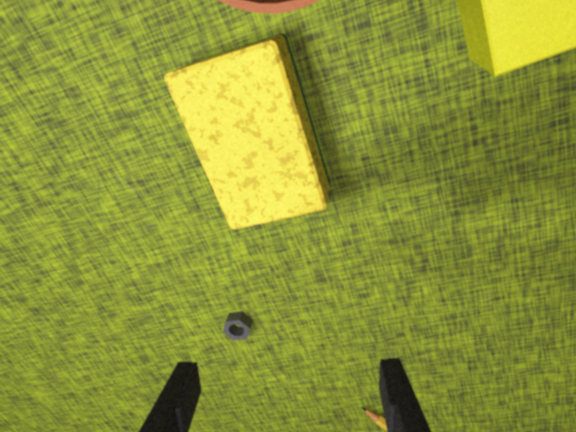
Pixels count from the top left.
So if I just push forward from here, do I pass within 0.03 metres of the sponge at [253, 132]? no
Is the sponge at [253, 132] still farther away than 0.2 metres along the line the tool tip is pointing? no
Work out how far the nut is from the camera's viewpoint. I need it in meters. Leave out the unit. 0.328
